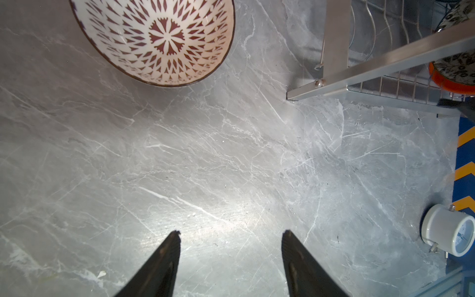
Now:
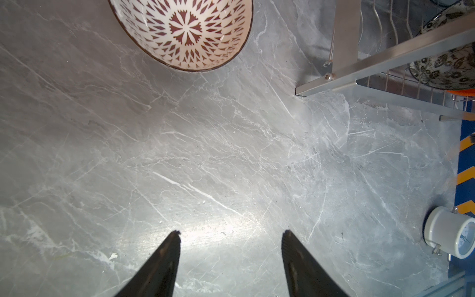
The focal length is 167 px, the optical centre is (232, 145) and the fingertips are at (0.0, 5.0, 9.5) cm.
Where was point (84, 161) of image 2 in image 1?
[66, 180]
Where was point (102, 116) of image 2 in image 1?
[83, 133]
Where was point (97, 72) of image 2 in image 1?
[75, 87]
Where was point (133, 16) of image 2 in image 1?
[107, 29]
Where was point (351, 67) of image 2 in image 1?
[341, 74]
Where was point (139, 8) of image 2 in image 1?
[115, 19]
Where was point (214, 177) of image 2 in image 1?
[204, 189]
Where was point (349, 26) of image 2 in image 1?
[339, 29]
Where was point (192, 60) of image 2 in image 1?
[174, 71]
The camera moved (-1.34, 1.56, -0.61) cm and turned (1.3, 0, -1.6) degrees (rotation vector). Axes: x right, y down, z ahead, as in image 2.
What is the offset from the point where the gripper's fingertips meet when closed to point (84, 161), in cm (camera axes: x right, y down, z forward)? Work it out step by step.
In image 1: (66, 180)
Lens distortion: small
With the camera's turn undone = (66, 180) rotated by (-1.3, 0, 1.6) degrees = (64, 179)
Disparity in x = 64 - 84 = -20 px
Pixels from centre = 64 - 232 = -168 px
Depth = (focal length * move right - pixels from centre * move ahead) / disparity = (167 * (-1.34) - (-168) * (-0.61)) / (-20) = (-223.78 - 102.48) / (-20) = -326.26 / (-20) = 16.3 cm
Right of the camera = (x - centre x) * depth / focal length = (84 - 232) * 16.3 / 167 = -14.4 cm
Down from the camera = (y - centre y) * depth / focal length = (161 - 145) * 16.3 / 167 = 1.6 cm
Offset = (right, down, depth) - fingertips = (-14.4, 1.6, 16.3) - (0.0, 5.0, 9.5) = (-14.4, -3.4, 6.8) cm
Between the fingers? no
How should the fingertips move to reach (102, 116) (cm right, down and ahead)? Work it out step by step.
In image 1: (83, 133)
Lens distortion: small
With the camera's turn undone = (83, 133) rotated by (-1.3, 0, 1.6) degrees = (84, 133)
Disparity in x = 84 - 102 = -18 px
Pixels from centre = 84 - 232 = -148 px
Depth = (focal length * move right - pixels from centre * move ahead) / disparity = (167 * (-1.34) - (-148) * (-0.61)) / (-18) = (-223.78 - 90.28) / (-18) = -314.06 / (-18) = 17.4 cm
Right of the camera = (x - centre x) * depth / focal length = (102 - 232) * 17.4 / 167 = -13.5 cm
Down from the camera = (y - centre y) * depth / focal length = (116 - 145) * 17.4 / 167 = -3.0 cm
Offset = (right, down, depth) - fingertips = (-13.5, -3.0, 17.4) - (0.0, 5.0, 9.5) = (-13.5, -8.0, 7.9) cm
Between the fingers? no
